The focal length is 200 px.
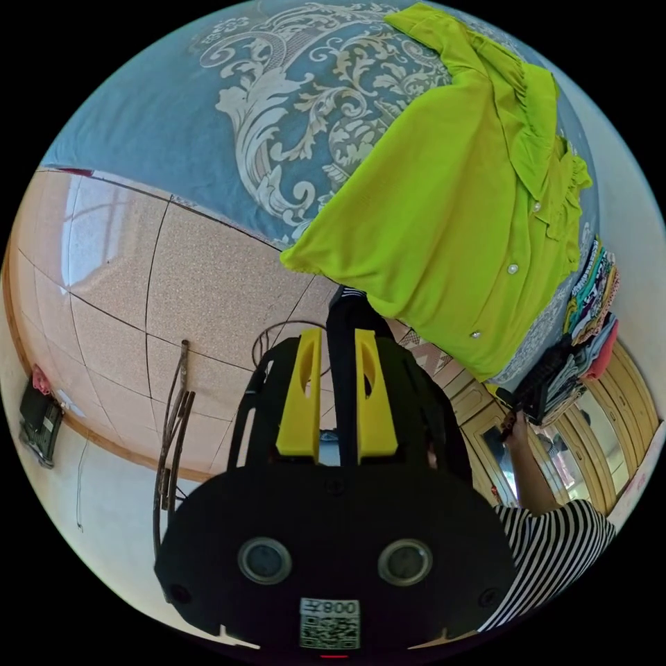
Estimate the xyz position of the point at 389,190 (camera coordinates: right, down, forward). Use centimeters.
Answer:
(4.6, -13.1, 13.9)

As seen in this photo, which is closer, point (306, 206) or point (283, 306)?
point (306, 206)

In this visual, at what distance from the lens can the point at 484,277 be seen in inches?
9.17

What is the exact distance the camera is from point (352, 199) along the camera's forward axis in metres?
0.139

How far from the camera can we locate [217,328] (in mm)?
800

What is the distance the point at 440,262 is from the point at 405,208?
88mm

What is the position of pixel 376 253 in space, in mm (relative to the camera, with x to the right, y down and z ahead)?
(39, -85, 180)

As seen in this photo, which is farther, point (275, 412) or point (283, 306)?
point (283, 306)

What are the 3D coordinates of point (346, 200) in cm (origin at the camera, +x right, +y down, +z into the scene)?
(0.8, -11.6, 13.9)

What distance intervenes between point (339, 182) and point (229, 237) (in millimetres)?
625

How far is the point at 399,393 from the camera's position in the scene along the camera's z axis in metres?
0.082

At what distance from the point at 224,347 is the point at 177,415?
1.745 ft

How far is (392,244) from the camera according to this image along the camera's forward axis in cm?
17.3

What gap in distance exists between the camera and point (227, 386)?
1.047m

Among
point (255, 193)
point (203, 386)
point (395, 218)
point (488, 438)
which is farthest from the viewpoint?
point (488, 438)

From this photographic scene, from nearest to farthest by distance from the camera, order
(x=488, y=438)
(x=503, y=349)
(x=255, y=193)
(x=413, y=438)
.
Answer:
(x=413, y=438)
(x=255, y=193)
(x=503, y=349)
(x=488, y=438)

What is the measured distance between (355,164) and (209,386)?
1.269 m

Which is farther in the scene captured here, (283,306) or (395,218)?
(283,306)

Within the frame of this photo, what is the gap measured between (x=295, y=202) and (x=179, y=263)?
733 millimetres

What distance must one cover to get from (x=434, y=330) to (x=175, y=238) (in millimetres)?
850

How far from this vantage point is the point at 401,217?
15.7cm

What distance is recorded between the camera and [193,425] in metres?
1.256

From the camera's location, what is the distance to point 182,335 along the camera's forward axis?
767mm
